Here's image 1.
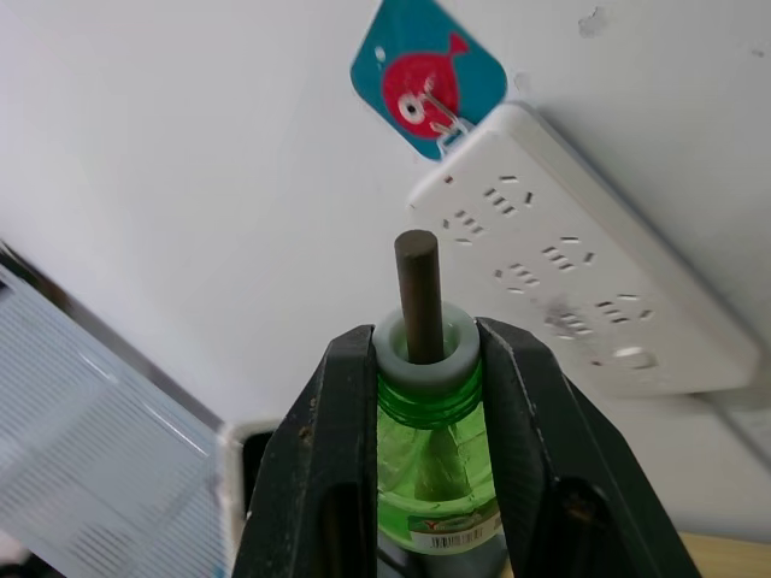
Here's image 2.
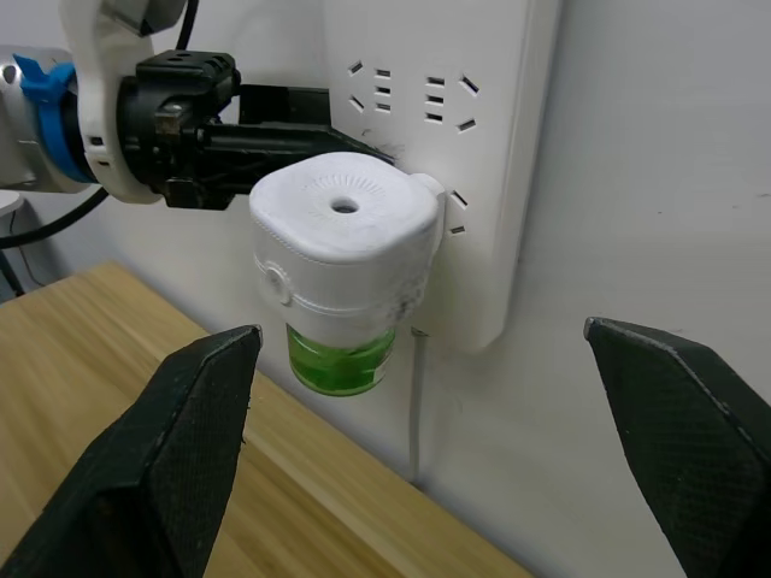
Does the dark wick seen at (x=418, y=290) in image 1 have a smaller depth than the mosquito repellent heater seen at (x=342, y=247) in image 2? yes
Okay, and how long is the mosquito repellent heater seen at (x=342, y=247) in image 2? 84 mm
